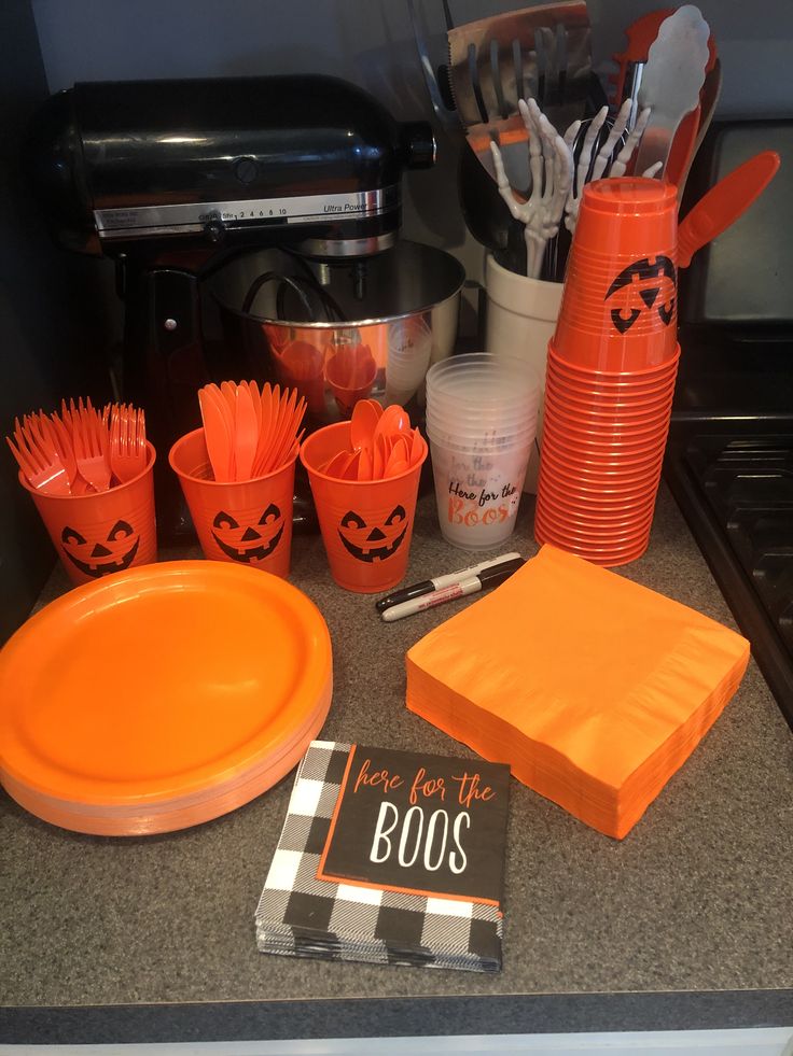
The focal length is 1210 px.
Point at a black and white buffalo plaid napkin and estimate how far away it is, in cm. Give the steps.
Position in the image: (355, 904)
Endpoints: (279, 840), (497, 969)
Size in the image = sqrt((497 - 279)^2 + (969 - 840)^2) = 253 px
Physical size ≈ 14.4 cm
Distance from the camera = focal length * physical size / size in the image = 1210 * 14.4 / 253 = 68.9 cm
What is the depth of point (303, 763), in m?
0.77
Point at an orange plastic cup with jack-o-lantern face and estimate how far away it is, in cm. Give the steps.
Position in the image: (361, 517)
Endpoints: (327, 426), (389, 588)
Size in the image = sqrt((389 - 327)^2 + (588 - 426)^2) = 173 px
Physical size ≈ 12.5 cm
Distance from the camera = focal length * physical size / size in the image = 1210 * 12.5 / 173 = 87.4 cm
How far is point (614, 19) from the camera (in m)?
1.01
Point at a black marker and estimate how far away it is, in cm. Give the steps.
Position in the image: (439, 582)
Endpoints: (375, 606), (518, 553)
Size in the image = sqrt((518 - 375)^2 + (606 - 553)^2) = 153 px
Physical size ≈ 11.3 cm
Distance from the camera = focal length * physical size / size in the image = 1210 * 11.3 / 153 = 89.4 cm
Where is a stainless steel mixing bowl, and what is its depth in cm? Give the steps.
Position in the image: (342, 323)
Endpoints: (221, 321), (456, 325)
Size in the image = sqrt((456 - 221)^2 + (325 - 321)^2) = 235 px
Physical size ≈ 18.4 cm
Distance from the camera = focal length * physical size / size in the image = 1210 * 18.4 / 235 = 94.7 cm
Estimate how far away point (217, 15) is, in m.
1.00
